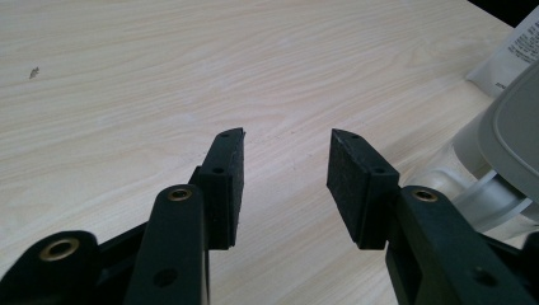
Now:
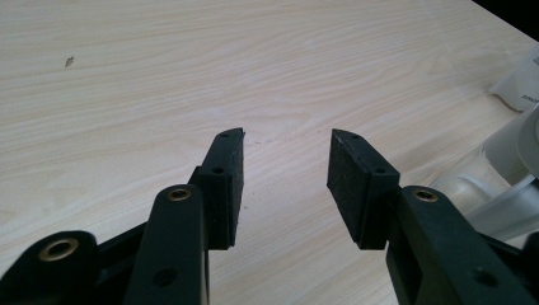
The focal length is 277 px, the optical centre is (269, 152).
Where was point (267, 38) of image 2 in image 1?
[241, 39]
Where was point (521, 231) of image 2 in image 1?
[488, 226]
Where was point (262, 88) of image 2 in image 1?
[235, 90]
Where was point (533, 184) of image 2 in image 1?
[496, 179]
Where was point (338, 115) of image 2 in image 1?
[313, 114]
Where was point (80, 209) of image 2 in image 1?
[44, 226]
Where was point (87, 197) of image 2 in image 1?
[51, 213]
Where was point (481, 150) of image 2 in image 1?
[450, 145]
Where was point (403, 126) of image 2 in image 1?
[380, 122]
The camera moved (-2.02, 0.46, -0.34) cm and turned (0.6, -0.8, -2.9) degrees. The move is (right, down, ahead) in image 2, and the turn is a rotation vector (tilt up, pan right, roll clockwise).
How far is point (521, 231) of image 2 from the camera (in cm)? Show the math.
Same point in image 1: (488, 226)
Lens distortion: small
Without the rotation = (488, 226) rotated by (-0.6, 0.8, 2.9) degrees = (491, 241)
Parallax in x = 491 − 521 = -30 px
Pixels from centre = 491 − 269 = 222 px
Depth = (focal length × move right − pixels from centre × move ahead) ÷ parallax = (277 × (-2.02) − 222 × (-0.34)) ÷ (-30) = (-559.54 − (-75.48)) ÷ (-30) = -484.06 ÷ (-30) = 16.1 cm
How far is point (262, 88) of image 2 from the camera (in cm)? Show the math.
Same point in image 1: (235, 90)
Lens distortion: small
Without the rotation = (235, 90) rotated by (-0.6, 0.8, 2.9) degrees = (242, 92)
Parallax in x = 242 − 262 = -20 px
Pixels from centre = 242 − 269 = -27 px
Depth = (focal length × move right − pixels from centre × move ahead) ÷ parallax = (277 × (-2.02) − (-27) × (-0.34)) ÷ (-20) = (-559.54 − 9.18) ÷ (-20) = -568.72 ÷ (-20) = 28.4 cm
